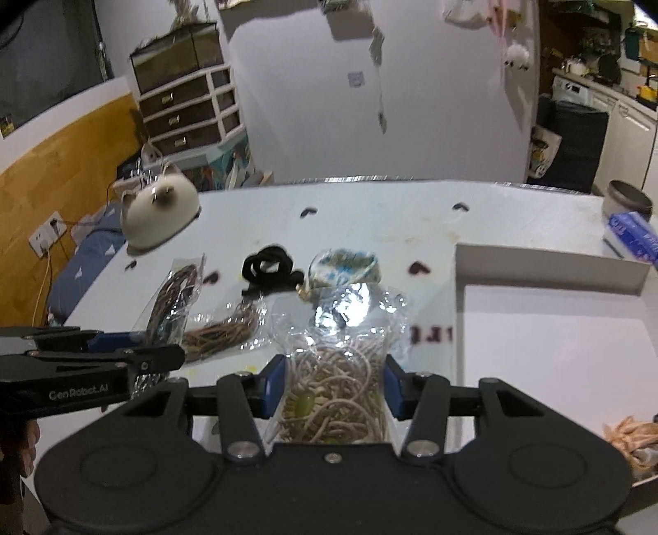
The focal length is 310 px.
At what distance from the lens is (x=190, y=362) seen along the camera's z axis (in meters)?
0.326

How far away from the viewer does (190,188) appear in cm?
55.1

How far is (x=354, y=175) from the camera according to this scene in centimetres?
120.2

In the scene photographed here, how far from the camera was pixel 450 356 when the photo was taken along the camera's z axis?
29.0cm

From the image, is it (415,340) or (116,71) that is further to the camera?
(116,71)

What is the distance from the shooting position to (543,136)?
0.927 m

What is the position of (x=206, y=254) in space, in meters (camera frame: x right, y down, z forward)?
(-0.213, -0.052, 0.474)

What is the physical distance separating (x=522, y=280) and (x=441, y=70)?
906mm

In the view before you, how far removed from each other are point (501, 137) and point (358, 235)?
926 millimetres

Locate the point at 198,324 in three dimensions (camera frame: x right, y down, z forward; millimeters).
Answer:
(-177, 50, 366)

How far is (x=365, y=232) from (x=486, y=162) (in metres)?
0.903

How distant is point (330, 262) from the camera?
1.079 feet

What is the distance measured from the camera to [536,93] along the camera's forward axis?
791mm

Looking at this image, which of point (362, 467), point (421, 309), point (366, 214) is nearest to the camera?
point (362, 467)

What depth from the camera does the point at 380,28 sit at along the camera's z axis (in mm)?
760

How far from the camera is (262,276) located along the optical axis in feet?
1.273

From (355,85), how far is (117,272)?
3.194 ft

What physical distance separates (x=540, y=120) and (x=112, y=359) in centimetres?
140.4

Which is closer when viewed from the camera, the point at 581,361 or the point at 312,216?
the point at 581,361

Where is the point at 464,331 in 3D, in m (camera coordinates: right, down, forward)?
(0.137, 0.049, 0.304)

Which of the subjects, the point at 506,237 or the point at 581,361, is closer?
the point at 581,361

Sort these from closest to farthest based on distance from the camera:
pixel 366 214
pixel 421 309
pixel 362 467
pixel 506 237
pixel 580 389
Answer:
pixel 362 467 → pixel 580 389 → pixel 421 309 → pixel 506 237 → pixel 366 214
